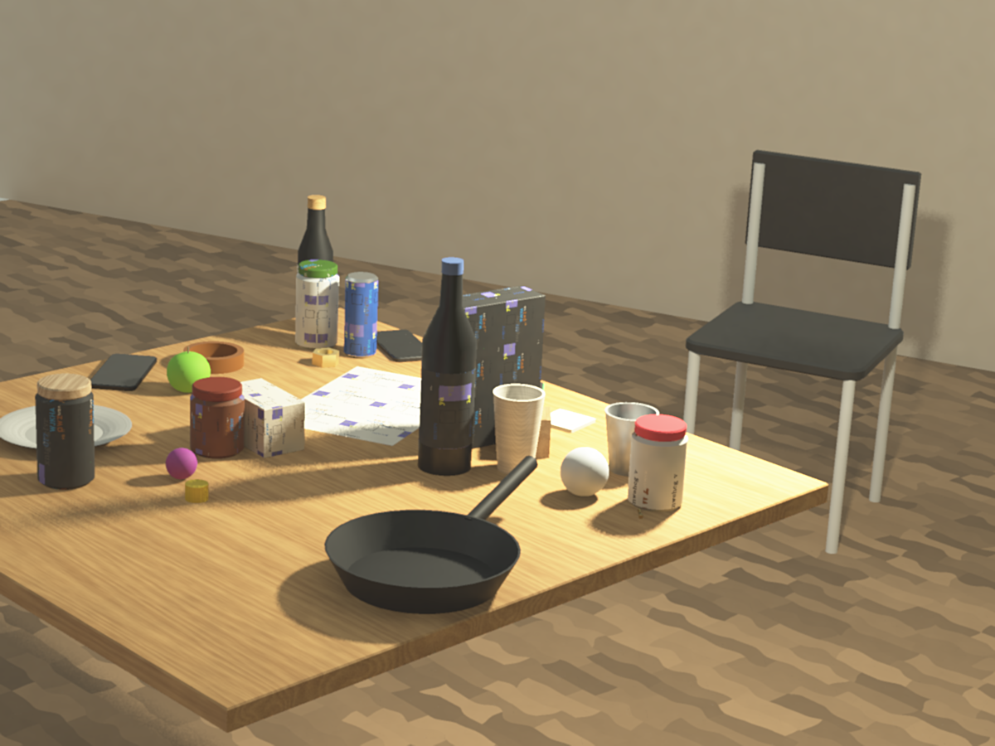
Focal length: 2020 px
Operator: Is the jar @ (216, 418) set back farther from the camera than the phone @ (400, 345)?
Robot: no
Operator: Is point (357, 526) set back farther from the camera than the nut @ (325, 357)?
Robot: no
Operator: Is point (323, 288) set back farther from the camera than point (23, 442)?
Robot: yes
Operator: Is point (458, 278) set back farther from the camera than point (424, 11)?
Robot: no
